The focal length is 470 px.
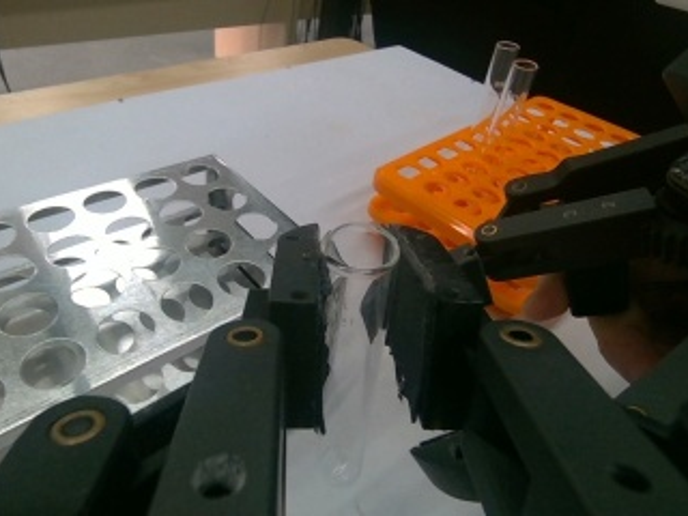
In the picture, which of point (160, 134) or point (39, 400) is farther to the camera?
point (160, 134)

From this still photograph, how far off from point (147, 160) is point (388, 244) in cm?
31.0

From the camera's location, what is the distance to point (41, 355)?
139 mm

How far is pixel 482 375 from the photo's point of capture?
0.075 meters

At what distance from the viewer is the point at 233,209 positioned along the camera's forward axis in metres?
0.207

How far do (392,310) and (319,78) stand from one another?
0.477 meters

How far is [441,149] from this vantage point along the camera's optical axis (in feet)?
1.123

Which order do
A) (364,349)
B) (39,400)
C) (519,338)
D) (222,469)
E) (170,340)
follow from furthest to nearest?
(170,340)
(39,400)
(364,349)
(519,338)
(222,469)

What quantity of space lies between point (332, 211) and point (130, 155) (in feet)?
0.541

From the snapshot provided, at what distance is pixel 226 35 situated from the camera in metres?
2.012

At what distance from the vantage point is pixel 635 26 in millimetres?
908

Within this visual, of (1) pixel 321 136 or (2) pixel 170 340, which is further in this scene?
(1) pixel 321 136

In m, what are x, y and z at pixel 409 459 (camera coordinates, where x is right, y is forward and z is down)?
(0.029, 0.215, 0.091)

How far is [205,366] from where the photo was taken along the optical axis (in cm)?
6.5

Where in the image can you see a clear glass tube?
[355, 355]

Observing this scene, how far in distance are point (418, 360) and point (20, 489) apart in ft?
0.201

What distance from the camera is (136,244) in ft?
0.592

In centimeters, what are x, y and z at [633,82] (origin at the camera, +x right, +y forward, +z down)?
(55.4, 94.2, -33.8)
